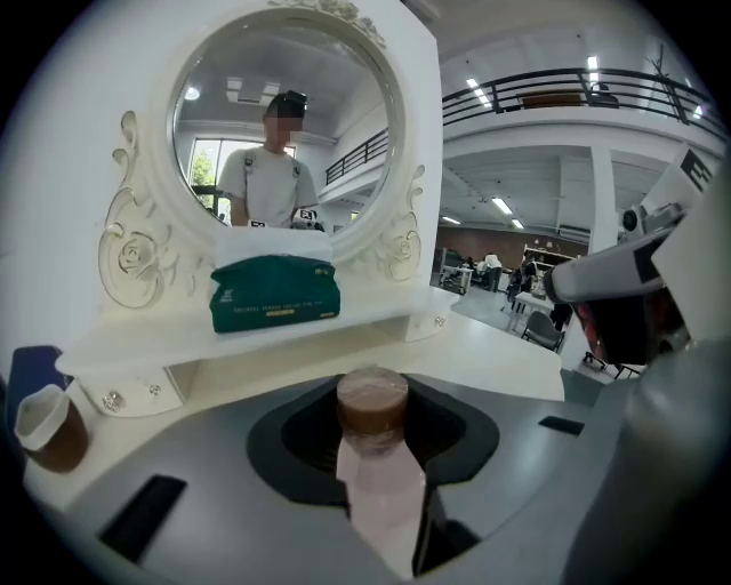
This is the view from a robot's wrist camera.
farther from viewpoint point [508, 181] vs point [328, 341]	point [508, 181]
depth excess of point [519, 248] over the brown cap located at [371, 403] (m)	4.1
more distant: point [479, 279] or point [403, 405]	point [479, 279]
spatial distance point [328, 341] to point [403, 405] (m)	0.3
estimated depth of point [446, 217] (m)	4.5
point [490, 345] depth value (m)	0.3
